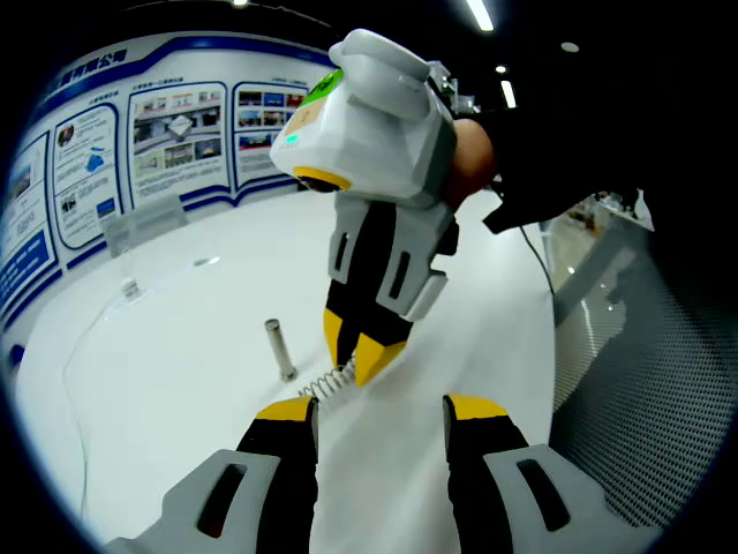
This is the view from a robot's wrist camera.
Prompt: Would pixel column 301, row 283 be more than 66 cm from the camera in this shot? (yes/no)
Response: no

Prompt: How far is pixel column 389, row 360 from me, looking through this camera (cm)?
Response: 15.1

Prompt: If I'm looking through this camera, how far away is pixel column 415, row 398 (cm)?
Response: 17.7

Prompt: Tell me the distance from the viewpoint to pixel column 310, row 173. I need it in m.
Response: 0.090

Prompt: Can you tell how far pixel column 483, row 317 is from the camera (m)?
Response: 0.267

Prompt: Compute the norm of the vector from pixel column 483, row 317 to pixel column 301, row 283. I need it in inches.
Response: 9.8

